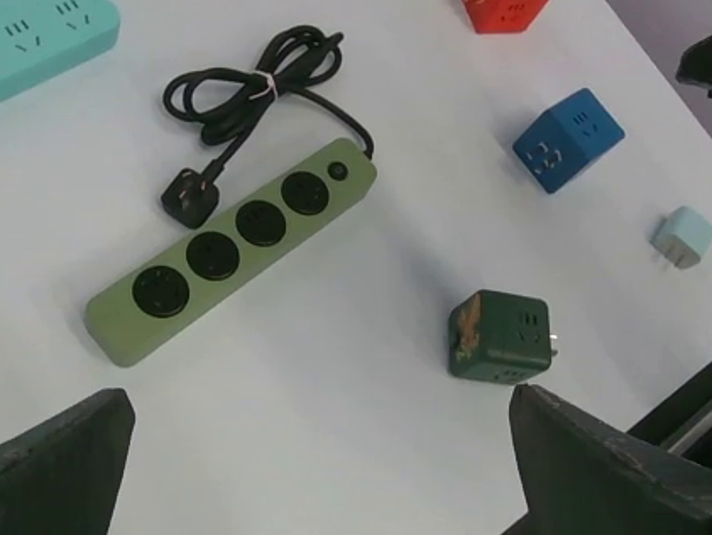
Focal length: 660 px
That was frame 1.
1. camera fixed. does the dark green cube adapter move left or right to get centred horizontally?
Left.
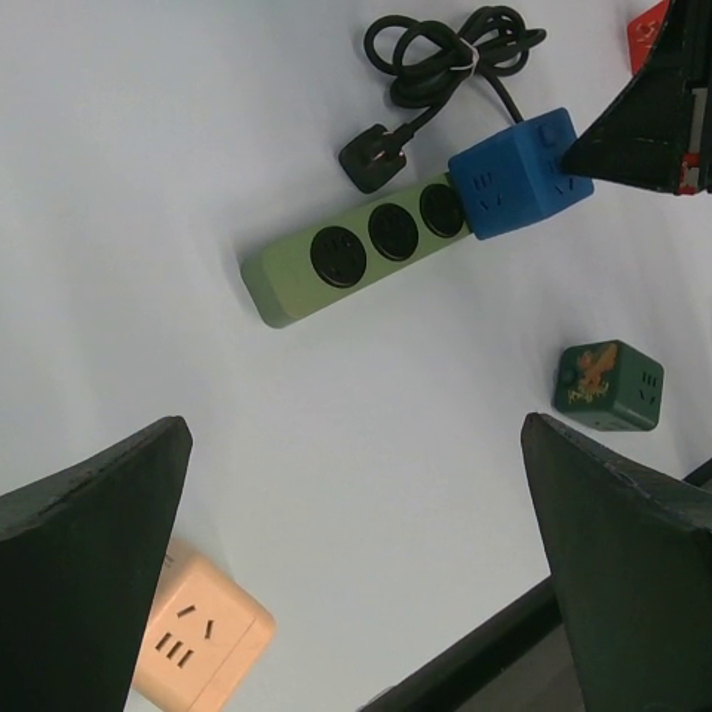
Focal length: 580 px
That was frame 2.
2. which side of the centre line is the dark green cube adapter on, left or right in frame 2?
Right.
